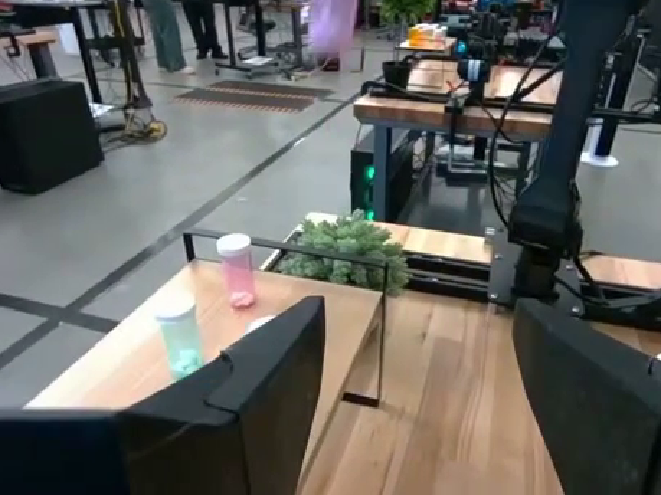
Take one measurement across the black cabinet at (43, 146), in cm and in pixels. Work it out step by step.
Physical size ≈ 61.3 cm
Opposite edges: (20, 82), (57, 185)
Size in pixels = √((57 - 20)² + (185 - 82)²) = 109 px
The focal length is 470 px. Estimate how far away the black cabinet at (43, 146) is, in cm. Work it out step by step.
Distance from the camera = focal length × physical size / size in pixels = 470 × 61.3 / 109 = 264.3 cm
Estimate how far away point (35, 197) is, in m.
2.702
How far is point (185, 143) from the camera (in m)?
3.518
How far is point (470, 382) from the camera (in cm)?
52.4
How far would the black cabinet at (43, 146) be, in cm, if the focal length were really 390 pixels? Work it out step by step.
Distance from the camera = focal length × physical size / size in pixels = 390 × 61.3 / 109 = 219.3 cm
